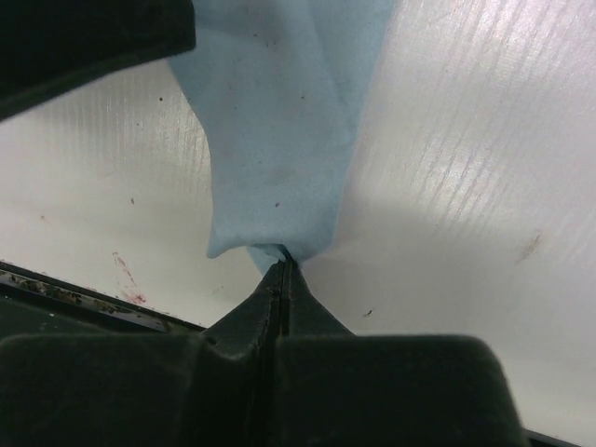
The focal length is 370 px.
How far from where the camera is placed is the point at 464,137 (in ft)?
0.394

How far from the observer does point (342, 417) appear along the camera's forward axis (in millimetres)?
30

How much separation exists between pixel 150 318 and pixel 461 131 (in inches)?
6.21

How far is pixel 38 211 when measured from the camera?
16.1 cm

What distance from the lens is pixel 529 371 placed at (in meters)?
0.153

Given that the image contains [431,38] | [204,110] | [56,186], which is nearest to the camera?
[431,38]

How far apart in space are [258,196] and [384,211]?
0.047 meters

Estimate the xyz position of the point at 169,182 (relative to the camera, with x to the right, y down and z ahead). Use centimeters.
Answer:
(-5.2, -1.7, 14.4)

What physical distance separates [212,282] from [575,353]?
153 mm

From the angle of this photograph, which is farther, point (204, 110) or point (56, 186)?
point (56, 186)

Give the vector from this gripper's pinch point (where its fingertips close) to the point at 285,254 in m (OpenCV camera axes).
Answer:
(0.000, -0.008, -0.004)

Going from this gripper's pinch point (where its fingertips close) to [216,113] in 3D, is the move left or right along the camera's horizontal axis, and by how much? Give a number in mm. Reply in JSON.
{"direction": "left", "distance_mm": 24}

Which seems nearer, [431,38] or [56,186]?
[431,38]

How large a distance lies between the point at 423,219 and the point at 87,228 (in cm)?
14.2

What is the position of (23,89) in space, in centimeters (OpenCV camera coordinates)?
(-5.1, -2.5, 6.7)

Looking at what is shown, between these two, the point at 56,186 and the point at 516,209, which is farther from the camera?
the point at 56,186

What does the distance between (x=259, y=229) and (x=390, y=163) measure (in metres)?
0.055

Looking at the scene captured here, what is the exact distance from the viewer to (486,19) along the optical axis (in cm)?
10.6

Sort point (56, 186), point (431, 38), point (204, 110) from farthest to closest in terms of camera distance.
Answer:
1. point (56, 186)
2. point (204, 110)
3. point (431, 38)

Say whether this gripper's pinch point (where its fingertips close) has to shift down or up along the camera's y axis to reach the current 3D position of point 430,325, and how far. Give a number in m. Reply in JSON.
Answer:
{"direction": "down", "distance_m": 0.022}

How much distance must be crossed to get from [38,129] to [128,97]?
44mm

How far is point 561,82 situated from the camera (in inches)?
4.30

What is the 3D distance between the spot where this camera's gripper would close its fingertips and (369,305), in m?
0.038

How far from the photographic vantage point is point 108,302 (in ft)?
0.580

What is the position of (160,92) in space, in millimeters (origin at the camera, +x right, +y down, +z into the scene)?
(-50, -48, 130)

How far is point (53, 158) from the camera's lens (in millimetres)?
148

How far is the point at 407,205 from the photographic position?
0.133 meters
